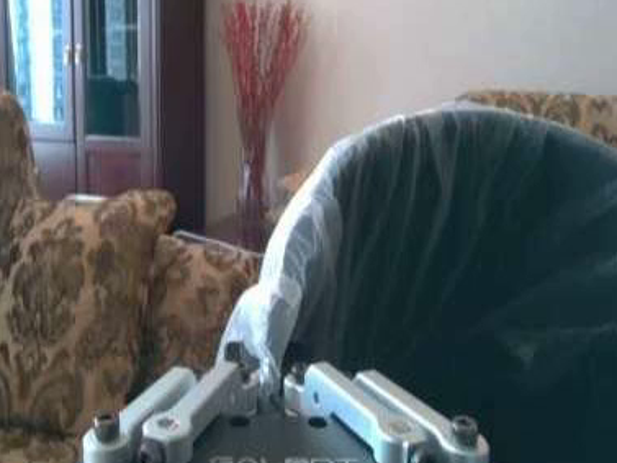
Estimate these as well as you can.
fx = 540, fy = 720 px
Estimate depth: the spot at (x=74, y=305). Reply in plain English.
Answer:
The distance between the lens and the spot at (x=74, y=305) is 39.3 in.
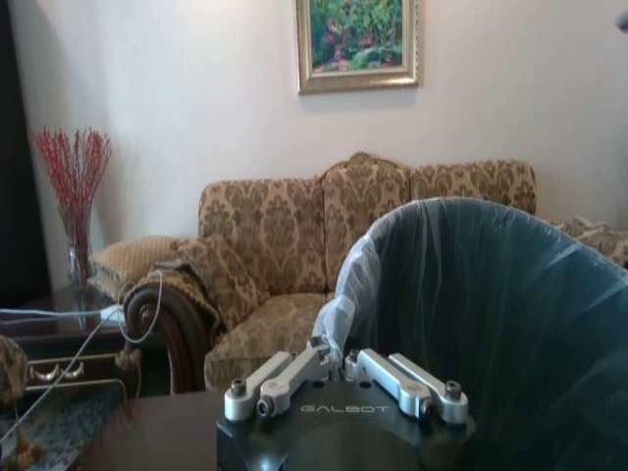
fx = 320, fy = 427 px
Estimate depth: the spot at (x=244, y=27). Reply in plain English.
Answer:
The distance between the lens and the spot at (x=244, y=27) is 82.5 in.
